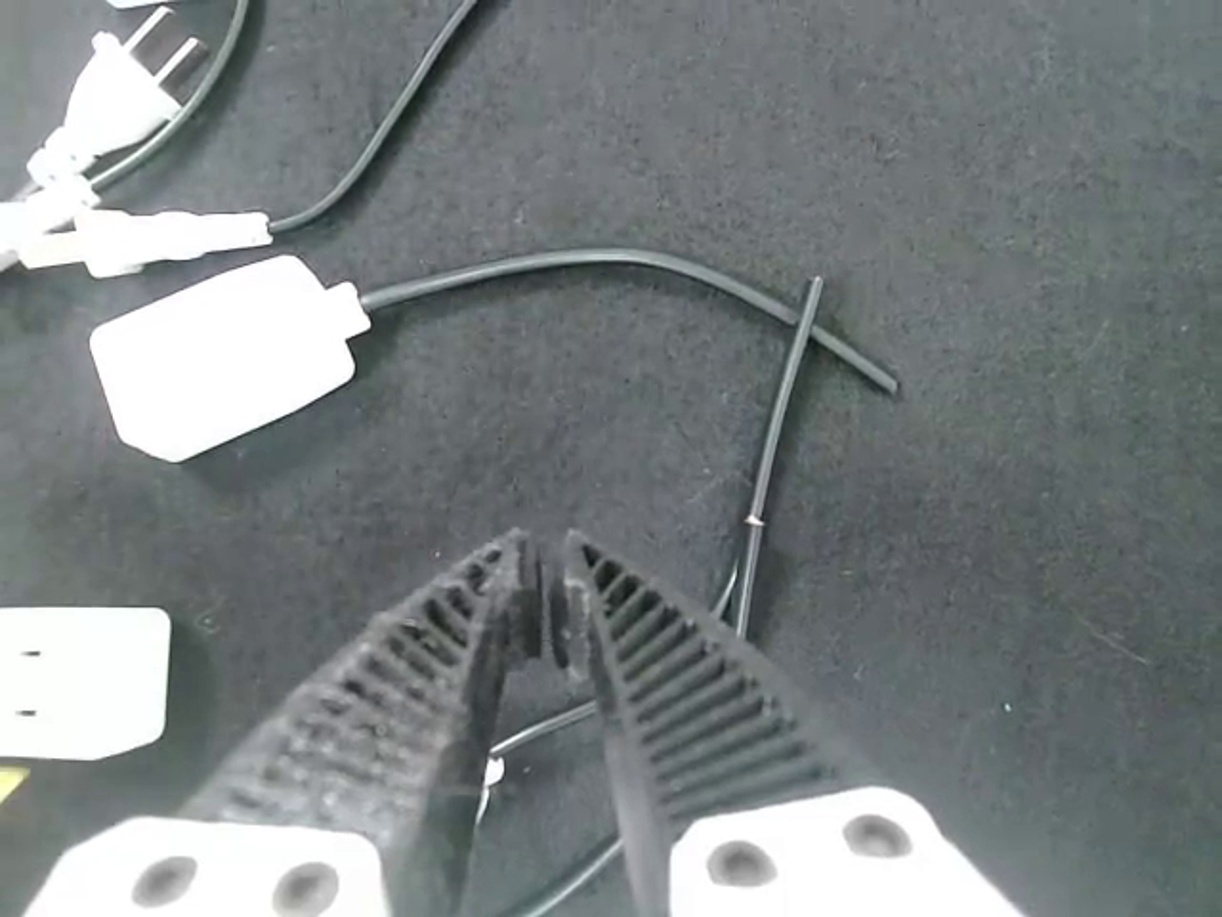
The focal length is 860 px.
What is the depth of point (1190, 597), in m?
0.177
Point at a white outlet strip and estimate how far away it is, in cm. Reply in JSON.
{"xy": [83, 669], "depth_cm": 18.4}
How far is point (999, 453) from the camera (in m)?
0.185
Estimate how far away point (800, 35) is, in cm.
20.3
